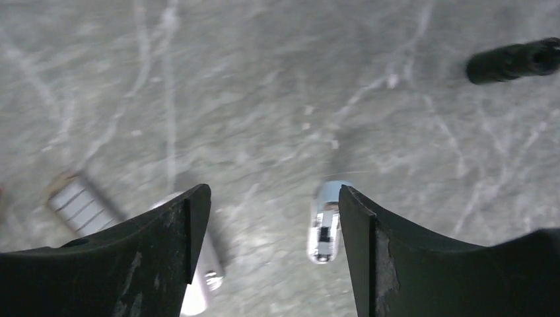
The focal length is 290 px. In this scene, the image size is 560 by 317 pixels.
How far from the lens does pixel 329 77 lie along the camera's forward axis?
0.257m

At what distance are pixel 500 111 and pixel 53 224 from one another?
1.477 feet

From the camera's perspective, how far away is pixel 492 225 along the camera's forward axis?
0.899 feet

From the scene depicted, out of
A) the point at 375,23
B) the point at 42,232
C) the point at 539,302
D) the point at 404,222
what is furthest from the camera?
the point at 42,232

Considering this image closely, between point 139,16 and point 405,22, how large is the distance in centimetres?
23.5

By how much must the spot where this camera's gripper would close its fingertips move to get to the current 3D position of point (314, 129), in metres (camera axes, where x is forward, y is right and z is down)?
(0.116, 0.033, -0.045)

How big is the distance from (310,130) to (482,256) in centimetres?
22.5

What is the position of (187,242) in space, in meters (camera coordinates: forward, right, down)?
(0.119, -0.041, 0.035)

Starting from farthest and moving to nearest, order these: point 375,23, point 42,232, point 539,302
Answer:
1. point 42,232
2. point 375,23
3. point 539,302

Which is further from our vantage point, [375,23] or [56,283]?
[375,23]

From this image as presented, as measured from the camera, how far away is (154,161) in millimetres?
277

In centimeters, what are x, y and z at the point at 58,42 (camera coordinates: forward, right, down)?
(26.1, -20.9, -10.6)

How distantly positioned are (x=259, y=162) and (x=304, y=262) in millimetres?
111

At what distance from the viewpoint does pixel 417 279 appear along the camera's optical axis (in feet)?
0.207

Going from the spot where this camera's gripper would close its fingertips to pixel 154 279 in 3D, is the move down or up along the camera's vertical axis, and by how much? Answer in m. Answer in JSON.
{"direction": "down", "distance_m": 0.019}

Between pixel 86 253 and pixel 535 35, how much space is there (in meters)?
0.341

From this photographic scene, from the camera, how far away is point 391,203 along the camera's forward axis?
27.4cm

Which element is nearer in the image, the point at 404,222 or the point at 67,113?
the point at 404,222

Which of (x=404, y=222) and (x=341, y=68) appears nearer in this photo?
(x=404, y=222)

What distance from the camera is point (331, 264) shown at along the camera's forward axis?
0.288 m

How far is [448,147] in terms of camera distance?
263 millimetres

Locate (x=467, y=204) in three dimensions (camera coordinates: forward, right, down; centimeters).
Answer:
(27.2, 17.4, 4.5)

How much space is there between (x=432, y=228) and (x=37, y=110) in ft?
1.307

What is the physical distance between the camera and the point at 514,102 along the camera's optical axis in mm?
254

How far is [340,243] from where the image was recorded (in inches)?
11.19

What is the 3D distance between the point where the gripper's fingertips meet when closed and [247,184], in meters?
0.132

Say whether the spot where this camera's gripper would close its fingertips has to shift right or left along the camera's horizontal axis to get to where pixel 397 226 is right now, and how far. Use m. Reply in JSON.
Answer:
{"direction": "right", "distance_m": 0.040}
